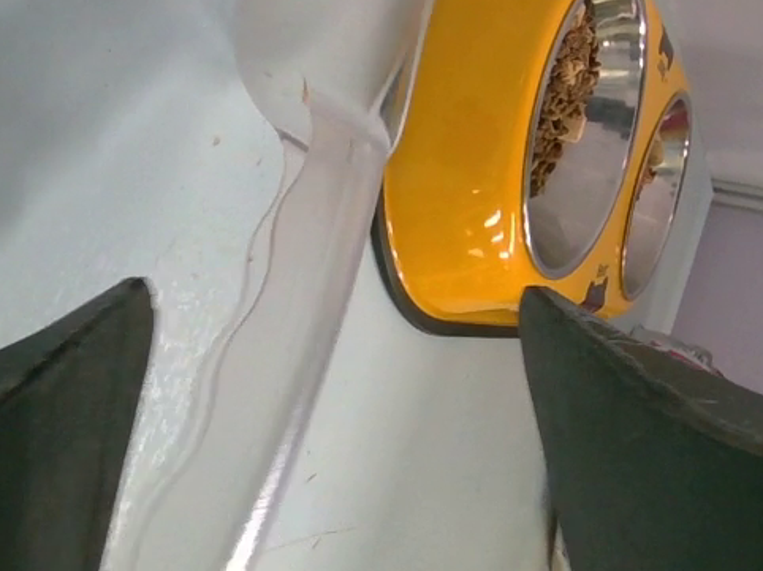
Operator: Estimate how much forward motion is left before the fingertips draw even with the yellow double bowl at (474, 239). (Unit: cm) Reply in plain English.
Robot: Roughly 7.8 cm.
Operator: pointing line of jaws within 5 cm of the yellow double bowl
Write 1 for yes and 0 for no.
Robot: 0
